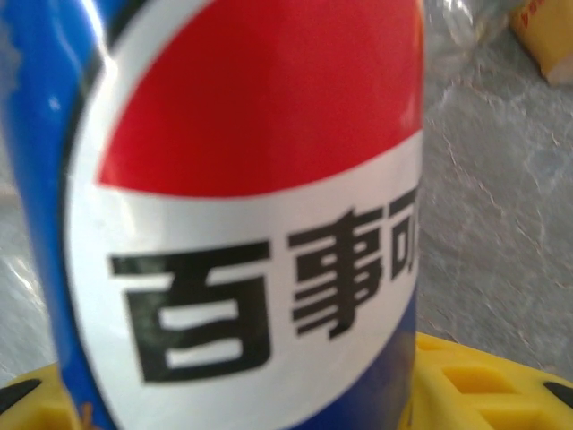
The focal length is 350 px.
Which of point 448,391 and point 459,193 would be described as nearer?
point 448,391

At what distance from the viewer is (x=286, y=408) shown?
5.0cm

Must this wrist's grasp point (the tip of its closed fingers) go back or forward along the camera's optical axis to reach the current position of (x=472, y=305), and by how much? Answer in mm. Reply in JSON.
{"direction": "forward", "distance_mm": 68}

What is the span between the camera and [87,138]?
44mm

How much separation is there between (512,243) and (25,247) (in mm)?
230

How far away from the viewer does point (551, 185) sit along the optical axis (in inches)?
6.91

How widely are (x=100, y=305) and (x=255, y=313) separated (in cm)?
2.1

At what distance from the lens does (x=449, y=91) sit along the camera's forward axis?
18.7cm

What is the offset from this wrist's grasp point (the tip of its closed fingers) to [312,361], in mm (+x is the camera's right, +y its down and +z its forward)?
(3, -13, -42)

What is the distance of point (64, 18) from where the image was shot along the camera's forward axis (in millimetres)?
42

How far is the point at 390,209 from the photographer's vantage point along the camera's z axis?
57 millimetres

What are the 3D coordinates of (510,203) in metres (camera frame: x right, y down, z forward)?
(0.110, -0.004, 0.173)

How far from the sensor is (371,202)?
5.5 centimetres

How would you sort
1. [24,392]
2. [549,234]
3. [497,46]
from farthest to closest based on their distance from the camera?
[497,46], [549,234], [24,392]

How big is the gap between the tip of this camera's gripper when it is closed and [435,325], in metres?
0.094

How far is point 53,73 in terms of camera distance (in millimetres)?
43

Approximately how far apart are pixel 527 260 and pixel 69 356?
7.35 inches

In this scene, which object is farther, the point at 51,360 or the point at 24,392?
the point at 51,360

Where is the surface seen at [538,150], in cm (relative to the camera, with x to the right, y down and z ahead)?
(12.9, -3.2, 18.0)

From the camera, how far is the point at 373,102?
0.173ft

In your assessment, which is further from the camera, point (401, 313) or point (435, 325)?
point (435, 325)

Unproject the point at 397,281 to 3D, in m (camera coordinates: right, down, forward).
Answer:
(0.019, 0.012, 0.061)

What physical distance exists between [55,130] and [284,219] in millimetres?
32

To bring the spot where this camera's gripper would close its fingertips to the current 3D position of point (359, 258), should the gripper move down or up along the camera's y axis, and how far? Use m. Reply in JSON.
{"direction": "up", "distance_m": 0.028}

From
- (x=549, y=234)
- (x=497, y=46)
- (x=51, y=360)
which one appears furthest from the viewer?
(x=497, y=46)

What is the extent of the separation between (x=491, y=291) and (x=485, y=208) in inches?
1.59

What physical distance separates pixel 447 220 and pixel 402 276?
0.123 m
